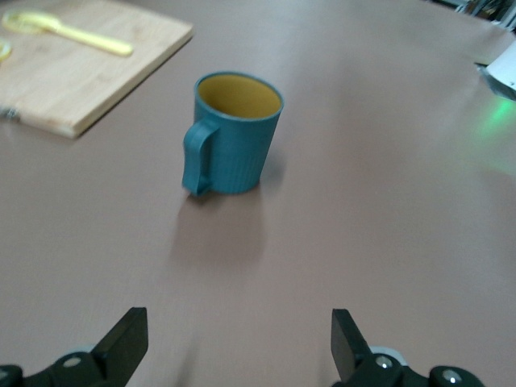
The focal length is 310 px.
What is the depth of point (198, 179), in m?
0.276
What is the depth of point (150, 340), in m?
0.217
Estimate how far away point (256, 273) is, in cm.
27.0
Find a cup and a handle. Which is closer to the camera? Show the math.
Cup: pixel (239, 106), depth ≈ 31.7 cm
Handle: pixel (196, 181), depth ≈ 27.7 cm
Depths: 27.7 < 31.7
Closer: handle
